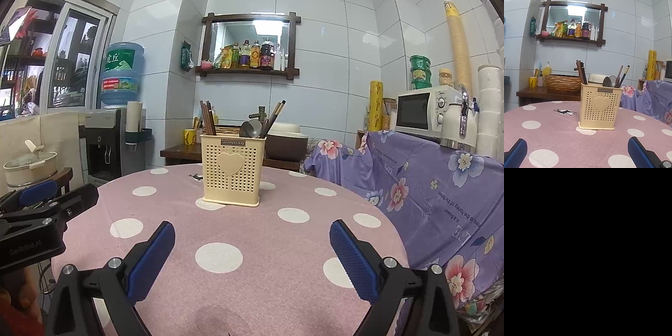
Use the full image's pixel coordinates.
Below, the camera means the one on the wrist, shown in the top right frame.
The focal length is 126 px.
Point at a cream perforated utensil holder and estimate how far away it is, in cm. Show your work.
Location: (600, 107)
Edge pixels: (580, 106), (618, 109)
Apparent size = √((618 - 580)² + (109 - 106)²) = 38 px
Physical size ≈ 13.4 cm
Distance from the camera = focal length × physical size / apparent size = 126 × 13.4 / 38 = 44.4 cm
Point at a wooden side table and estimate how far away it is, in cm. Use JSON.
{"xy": [548, 91], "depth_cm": 107.8}
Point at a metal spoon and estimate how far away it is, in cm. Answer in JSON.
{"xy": [609, 81], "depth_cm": 45.0}
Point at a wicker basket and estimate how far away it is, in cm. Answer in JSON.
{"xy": [564, 82], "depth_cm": 99.5}
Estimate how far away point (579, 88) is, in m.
1.084
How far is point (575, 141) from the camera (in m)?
0.353
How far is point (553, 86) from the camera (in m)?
1.035
